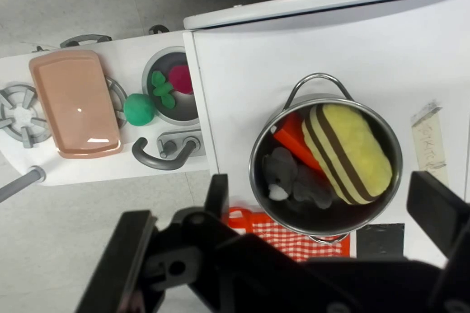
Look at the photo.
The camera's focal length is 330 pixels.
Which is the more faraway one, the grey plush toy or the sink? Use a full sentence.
Between the grey plush toy and the sink, the more distant from the lens is the sink.
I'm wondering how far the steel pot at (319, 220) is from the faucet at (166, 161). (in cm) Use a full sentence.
The distance of the faucet from the steel pot is about 36 cm.
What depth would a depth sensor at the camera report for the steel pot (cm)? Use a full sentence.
The photo places the steel pot at a depth of 29 cm.
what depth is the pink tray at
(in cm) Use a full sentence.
The camera's distance to the pink tray comes out to 69 cm.
